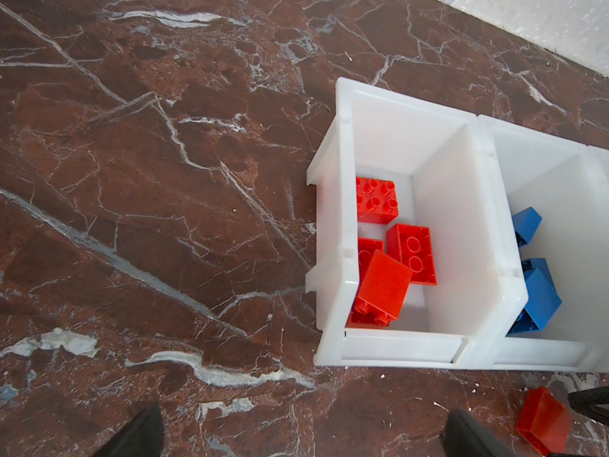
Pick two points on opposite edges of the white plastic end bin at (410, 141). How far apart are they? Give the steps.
Real size ≈ 18.2 cm
Edges: (414, 366), (419, 99)
Apparent size = √((419 − 414)² + (366 − 99)²) = 267 px
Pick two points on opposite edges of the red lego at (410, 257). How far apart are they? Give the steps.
Real size ≈ 4.6 cm
Edges: (406, 225), (414, 283)
Apparent size = √((414 − 406)² + (283 − 225)²) = 59 px
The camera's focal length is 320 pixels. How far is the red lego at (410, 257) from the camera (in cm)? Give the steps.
Depth = focal length × real size / apparent size = 320 × 4.6 / 59 = 24.9 cm
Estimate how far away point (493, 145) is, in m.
0.252
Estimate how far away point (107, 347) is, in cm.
20.5
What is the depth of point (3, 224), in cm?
21.0
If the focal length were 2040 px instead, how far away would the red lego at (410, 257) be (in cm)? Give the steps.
Depth = focal length × real size / apparent size = 2040 × 4.6 / 59 = 159.1 cm
